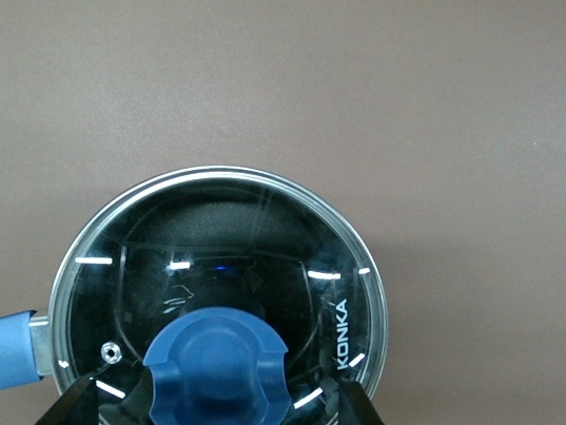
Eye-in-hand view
Q: How does the arm need to move the fingertips, in the gripper frame, to reach the round blue knob? Roughly is fine.
A: Left 0 cm, up 1 cm and forward 0 cm
